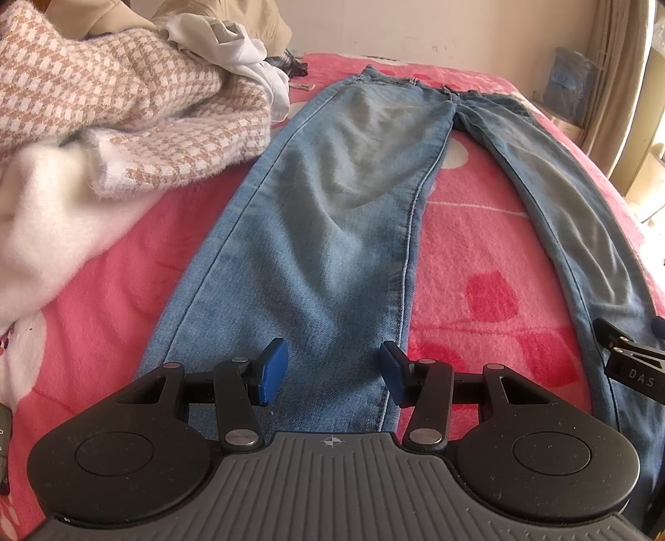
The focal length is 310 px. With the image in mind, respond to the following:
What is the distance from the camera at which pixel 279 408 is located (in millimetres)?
137

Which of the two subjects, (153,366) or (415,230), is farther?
(415,230)

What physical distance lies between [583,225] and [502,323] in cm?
17.6

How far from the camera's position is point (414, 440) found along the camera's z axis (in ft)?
0.205

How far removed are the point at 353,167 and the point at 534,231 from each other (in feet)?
0.574

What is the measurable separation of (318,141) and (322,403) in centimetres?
24.2

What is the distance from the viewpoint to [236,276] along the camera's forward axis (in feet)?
0.597

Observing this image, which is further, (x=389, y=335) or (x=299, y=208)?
(x=299, y=208)

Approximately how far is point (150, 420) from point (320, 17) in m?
1.442

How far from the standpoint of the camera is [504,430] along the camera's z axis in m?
0.059

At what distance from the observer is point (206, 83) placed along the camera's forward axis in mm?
221

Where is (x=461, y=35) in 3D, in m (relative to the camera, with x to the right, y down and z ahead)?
(0.568, -1.066, 0.986)

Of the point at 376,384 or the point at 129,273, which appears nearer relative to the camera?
the point at 376,384

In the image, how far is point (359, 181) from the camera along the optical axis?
24.9 cm

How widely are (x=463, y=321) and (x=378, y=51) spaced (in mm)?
1371

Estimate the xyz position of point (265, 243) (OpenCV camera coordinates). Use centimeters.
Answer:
(-4.3, -2.1, 19.5)

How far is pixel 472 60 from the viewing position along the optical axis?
1.080 metres

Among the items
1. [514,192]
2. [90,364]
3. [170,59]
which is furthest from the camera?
[514,192]

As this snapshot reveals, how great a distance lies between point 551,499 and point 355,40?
1.469 m

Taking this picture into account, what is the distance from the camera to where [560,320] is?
17.9cm

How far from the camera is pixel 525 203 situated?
10.03 inches

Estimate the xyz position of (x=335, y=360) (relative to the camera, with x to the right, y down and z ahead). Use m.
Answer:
(0.001, 0.042, 0.154)

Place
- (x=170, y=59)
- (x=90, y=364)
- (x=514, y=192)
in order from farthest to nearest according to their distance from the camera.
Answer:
(x=514, y=192), (x=170, y=59), (x=90, y=364)
